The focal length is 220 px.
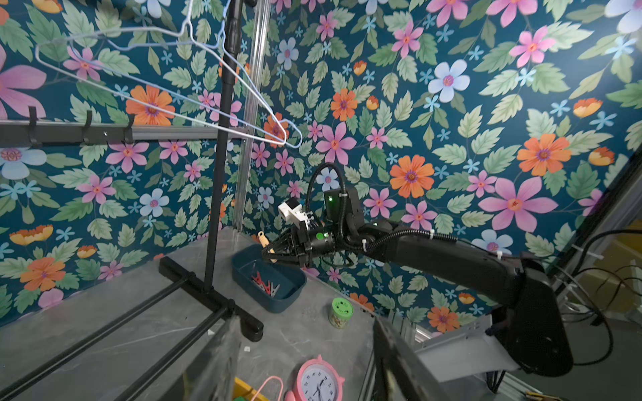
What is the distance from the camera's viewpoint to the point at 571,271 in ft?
1.661

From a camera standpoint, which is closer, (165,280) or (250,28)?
(165,280)

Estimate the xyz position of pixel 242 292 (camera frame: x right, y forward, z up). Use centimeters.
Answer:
(-21.5, 71.6, -27.1)

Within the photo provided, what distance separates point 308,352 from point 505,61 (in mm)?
806

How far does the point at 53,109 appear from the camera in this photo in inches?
17.16

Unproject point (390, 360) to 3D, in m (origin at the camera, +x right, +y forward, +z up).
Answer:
(0.027, 0.076, -0.051)

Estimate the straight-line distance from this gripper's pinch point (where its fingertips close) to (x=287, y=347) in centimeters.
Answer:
59.8

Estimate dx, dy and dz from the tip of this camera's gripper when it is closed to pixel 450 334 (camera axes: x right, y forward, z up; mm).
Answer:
(242, 290, -164)

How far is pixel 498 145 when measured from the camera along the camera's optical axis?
0.537 metres

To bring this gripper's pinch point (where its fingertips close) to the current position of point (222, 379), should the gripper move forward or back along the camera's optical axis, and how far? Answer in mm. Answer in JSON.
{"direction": "back", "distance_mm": 24}

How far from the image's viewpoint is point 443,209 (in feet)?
2.073

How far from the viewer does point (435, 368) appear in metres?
0.388

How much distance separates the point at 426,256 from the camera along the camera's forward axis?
363 mm

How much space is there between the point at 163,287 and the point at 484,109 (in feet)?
3.160

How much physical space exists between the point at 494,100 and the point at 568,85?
0.118 meters

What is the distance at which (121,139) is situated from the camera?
522 millimetres

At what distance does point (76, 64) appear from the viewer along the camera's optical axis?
1.444 ft

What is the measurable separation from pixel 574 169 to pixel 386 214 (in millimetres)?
417

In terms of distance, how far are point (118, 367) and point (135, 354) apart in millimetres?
33

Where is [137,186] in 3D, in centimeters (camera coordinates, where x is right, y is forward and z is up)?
(-48.6, 63.1, 4.1)

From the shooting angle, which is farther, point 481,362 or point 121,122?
point 121,122

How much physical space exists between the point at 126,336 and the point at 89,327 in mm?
87

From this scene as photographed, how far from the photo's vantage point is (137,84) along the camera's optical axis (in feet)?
1.760

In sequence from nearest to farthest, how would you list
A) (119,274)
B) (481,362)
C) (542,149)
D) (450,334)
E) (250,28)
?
(481,362) < (450,334) < (542,149) < (119,274) < (250,28)

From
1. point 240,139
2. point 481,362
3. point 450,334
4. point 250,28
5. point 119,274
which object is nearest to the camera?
point 481,362

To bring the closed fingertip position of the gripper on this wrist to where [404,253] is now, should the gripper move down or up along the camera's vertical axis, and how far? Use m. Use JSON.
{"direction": "down", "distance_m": 0.033}
